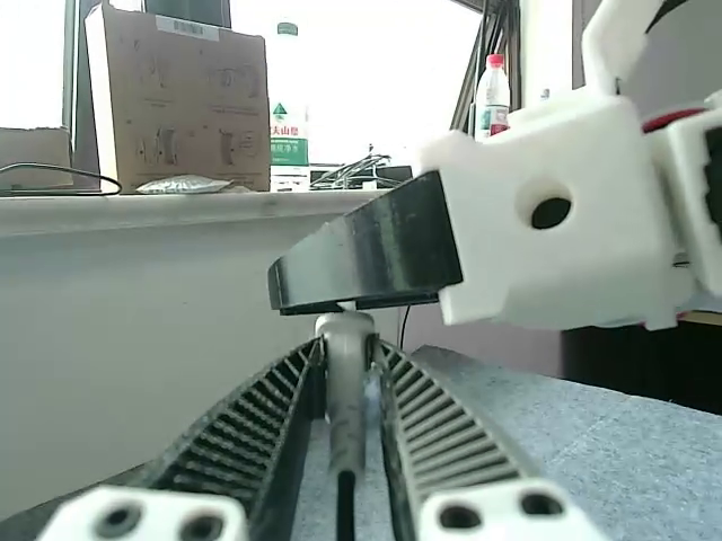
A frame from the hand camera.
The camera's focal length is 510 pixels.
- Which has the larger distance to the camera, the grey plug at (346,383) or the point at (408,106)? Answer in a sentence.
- Of the two, the grey plug at (346,383) and the point at (408,106), the farther is the point at (408,106).
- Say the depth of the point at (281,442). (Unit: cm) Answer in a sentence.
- In this image, the depth of the point at (281,442) is roughly 9.4 cm.
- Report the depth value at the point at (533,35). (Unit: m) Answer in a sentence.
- The depth of the point at (533,35) is 1.151 m.
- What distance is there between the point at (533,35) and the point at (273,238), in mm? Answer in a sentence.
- The estimated distance from the point at (273,238) to the point at (533,35) is 890 mm.
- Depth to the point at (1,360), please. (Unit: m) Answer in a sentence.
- The point at (1,360) is at a depth of 0.420 m.
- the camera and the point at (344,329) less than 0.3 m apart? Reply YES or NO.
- YES
